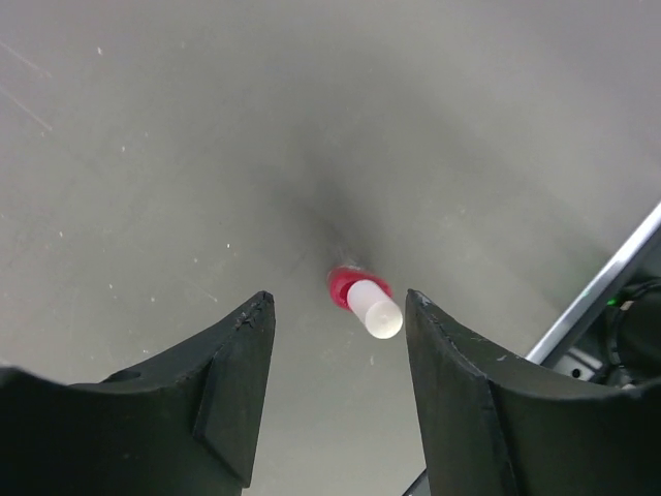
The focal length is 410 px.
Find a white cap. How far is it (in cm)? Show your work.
Location: (379, 314)
Endpoints: (361, 321), (387, 296)
Span in pixels = sqrt((387 - 361)^2 + (321 - 296)^2) = 36 px
Real span ≈ 1.4 cm
Depth = focal length * real span / span in pixels = 410 * 1.4 / 36 = 15.9 cm
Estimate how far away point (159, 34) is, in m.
0.216
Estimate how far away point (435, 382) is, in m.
0.099
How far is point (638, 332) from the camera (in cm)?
23.1
